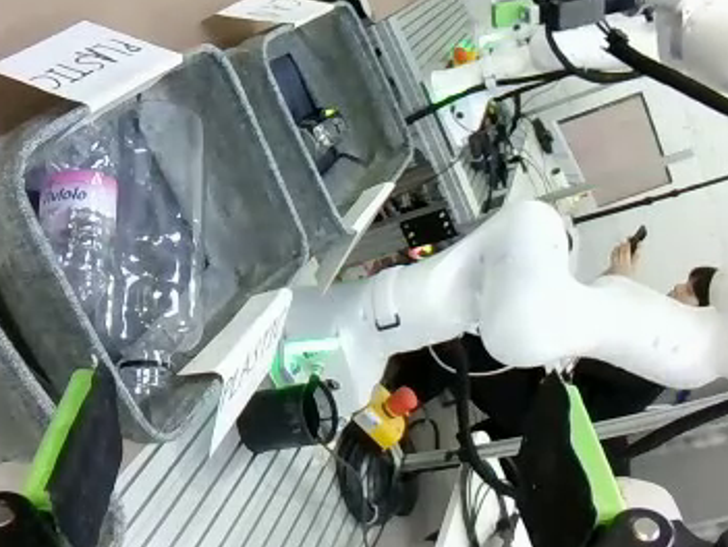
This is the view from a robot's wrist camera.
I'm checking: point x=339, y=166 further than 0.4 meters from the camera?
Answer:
yes
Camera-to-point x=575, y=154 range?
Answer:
2.762 meters
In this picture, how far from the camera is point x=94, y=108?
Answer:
0.456 meters
